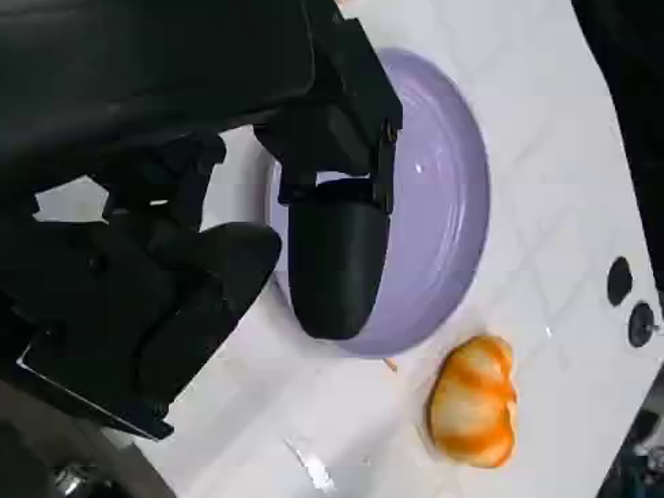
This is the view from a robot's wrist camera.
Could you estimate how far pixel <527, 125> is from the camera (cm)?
roughly 47.2 cm
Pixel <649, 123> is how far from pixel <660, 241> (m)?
roughly 0.214 m
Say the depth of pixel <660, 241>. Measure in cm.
roughly 89.9 cm
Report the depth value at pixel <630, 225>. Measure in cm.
roughly 61.9 cm
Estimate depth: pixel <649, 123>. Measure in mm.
roughly 804 mm
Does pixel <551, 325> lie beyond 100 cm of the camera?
no
